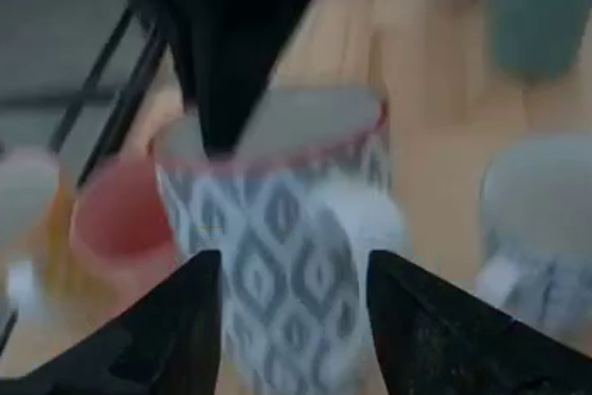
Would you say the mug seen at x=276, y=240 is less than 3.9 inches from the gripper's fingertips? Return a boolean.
true

